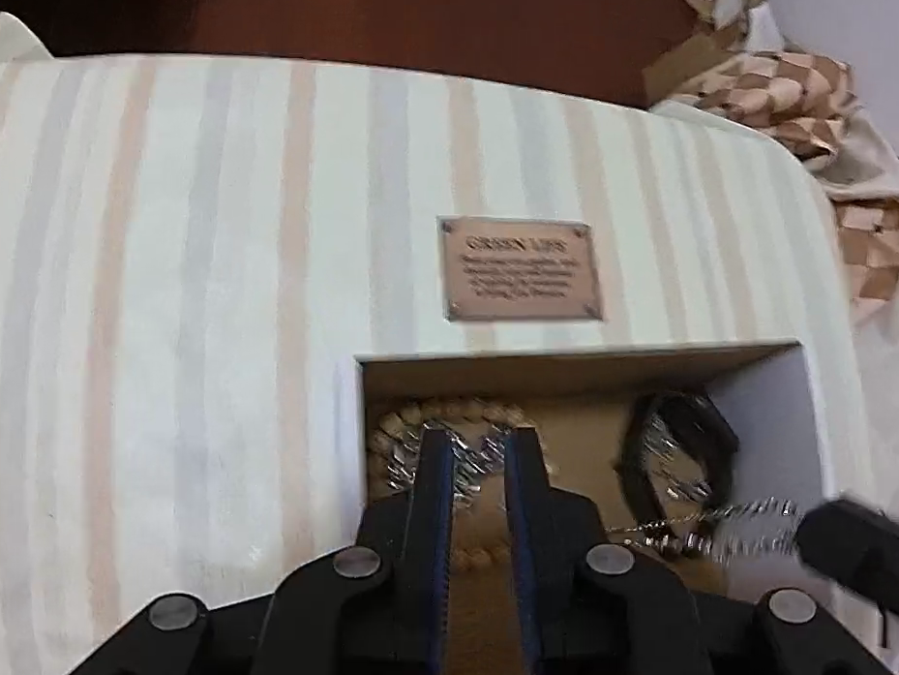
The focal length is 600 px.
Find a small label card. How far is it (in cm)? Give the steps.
Location: (505, 268)
Endpoints: (521, 221), (521, 319)
Size in pixels = 319 - 221 = 98 px
True size ≈ 4.7 cm
Depth = focal length · true size / size in pixels = 600 · 4.7 / 98 = 28.8 cm
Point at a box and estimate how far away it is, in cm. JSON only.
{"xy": [484, 631], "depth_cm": 21.3}
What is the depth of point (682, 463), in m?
0.257
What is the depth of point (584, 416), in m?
0.254
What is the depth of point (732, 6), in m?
0.753
